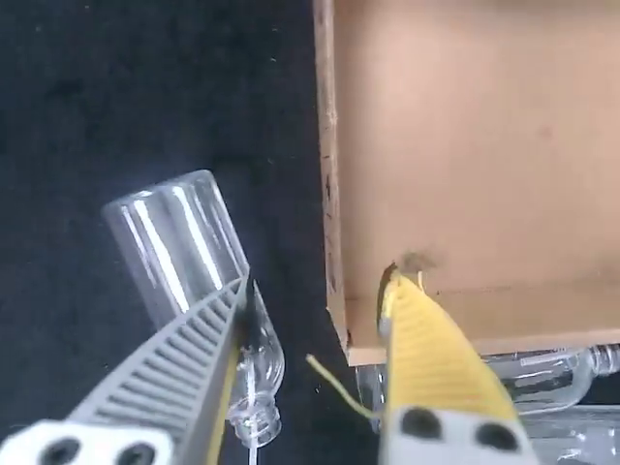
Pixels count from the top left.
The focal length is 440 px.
Input: Distance from the spot at pixel x=241, y=191 to the spot at pixel x=539, y=61 (millimetres)?
Output: 148
Input: Need to know the nearer one: the spot at pixel x=165, y=119 or the spot at pixel x=106, y=388.
Output: spot at pixel x=106, y=388
Input: What's the depth to the spot at pixel x=241, y=191 (millimetres)?
Output: 203
Input: The spot at pixel x=230, y=19 — depth (millimetres)?
Output: 198
Input: Estimate the distance that separates the spot at pixel x=420, y=29 and the spot at pixel x=165, y=119. In millimetres, please.
Output: 122
